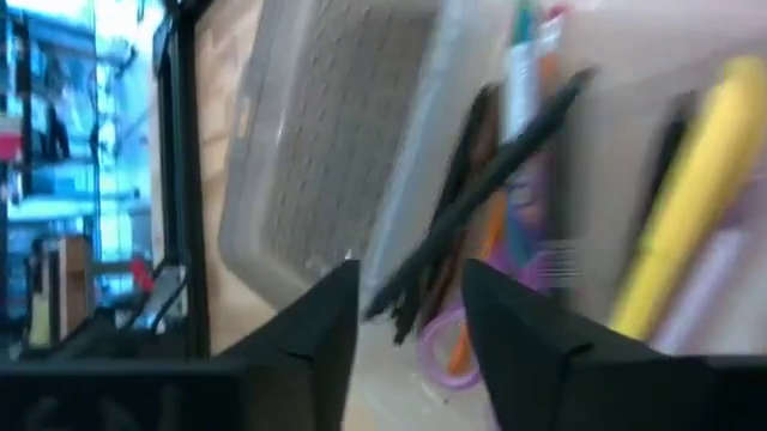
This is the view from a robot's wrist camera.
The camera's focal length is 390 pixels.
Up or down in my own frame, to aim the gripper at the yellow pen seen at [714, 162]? Up.
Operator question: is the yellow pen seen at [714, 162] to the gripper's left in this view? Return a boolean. False
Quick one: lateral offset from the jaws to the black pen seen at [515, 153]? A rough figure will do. 48 millimeters right.
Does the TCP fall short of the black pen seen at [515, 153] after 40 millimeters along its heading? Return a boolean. True
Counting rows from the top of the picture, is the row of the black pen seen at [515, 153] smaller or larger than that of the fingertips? Smaller.
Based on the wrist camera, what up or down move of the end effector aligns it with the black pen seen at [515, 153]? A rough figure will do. 21 millimeters up.
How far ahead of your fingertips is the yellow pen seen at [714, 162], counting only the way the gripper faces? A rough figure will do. 29 millimeters.
